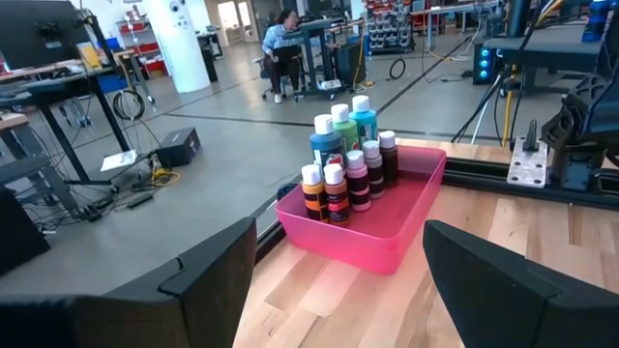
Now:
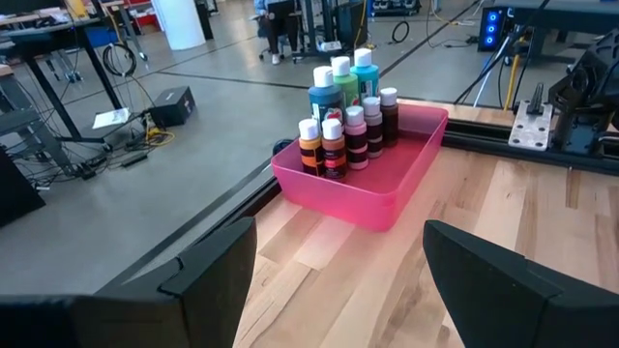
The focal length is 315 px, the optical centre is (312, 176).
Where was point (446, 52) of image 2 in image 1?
[442, 86]
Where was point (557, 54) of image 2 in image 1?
[550, 85]
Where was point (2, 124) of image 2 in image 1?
[14, 170]
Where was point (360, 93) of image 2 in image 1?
[359, 136]
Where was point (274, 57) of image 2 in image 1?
[276, 96]
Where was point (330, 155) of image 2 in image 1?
[333, 198]
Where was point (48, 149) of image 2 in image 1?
[57, 192]
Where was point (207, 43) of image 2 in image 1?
[212, 86]
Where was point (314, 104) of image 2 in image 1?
[316, 151]
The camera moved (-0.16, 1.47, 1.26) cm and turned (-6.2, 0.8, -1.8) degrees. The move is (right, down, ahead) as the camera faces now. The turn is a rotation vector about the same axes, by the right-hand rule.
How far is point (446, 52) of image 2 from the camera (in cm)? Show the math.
In image 1: (442, 86)
Lens distortion: small
With the camera's turn undone = (442, 86) rotated by (6.2, -0.8, 1.8) degrees = (445, 53)
Parallax in x = 445 - 446 = -1 px, too small to triangulate
Depth by eye ~ 376.1 cm
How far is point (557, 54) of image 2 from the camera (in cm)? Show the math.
In image 1: (550, 85)
Lens distortion: small
With the camera's turn undone = (550, 85) rotated by (6.2, -0.8, 1.8) degrees = (555, 56)
Parallax in x = 555 - 557 = -2 px, too small to triangulate
Depth by eye ~ 312.8 cm
